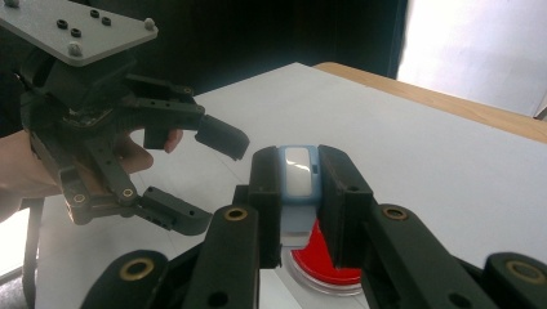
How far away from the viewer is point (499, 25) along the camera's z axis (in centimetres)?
123.3

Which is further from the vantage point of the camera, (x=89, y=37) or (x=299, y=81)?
(x=299, y=81)

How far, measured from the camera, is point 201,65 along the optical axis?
120.7cm

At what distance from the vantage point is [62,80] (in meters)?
0.147

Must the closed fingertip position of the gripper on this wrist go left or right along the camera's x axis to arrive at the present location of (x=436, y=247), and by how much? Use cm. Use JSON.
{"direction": "right", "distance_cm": 2.5}

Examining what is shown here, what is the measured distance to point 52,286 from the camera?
231 millimetres

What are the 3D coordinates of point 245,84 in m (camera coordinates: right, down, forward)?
(-0.053, -0.137, 0.549)

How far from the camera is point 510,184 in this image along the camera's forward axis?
0.890ft

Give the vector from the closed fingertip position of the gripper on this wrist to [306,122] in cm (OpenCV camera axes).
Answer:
(4.0, -5.2, 29.5)

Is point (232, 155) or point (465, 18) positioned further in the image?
point (465, 18)

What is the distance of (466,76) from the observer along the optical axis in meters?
1.423

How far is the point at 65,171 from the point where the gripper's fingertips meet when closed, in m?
0.120

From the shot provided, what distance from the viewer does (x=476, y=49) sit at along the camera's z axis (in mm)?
1335

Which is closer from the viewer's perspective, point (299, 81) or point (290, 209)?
point (290, 209)

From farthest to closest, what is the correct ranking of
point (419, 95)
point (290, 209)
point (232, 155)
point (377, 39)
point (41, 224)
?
point (377, 39) → point (419, 95) → point (41, 224) → point (232, 155) → point (290, 209)

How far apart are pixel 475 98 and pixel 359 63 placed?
0.652 metres

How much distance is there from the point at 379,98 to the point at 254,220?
1.413ft

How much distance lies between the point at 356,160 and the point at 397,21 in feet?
3.650

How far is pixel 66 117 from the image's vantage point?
0.162 meters

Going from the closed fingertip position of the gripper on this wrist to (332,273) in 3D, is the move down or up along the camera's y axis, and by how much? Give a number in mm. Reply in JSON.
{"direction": "down", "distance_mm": 80}

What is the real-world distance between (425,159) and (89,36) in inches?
12.75

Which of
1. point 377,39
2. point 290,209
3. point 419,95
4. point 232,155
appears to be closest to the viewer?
point 290,209

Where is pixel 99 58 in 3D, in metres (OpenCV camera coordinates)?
(-0.089, -0.049, 0.143)

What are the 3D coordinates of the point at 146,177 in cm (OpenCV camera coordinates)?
(-15.4, 2.8, 34.0)

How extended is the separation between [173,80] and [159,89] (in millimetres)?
1067

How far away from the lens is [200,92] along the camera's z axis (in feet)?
4.160

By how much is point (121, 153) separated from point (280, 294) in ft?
0.524
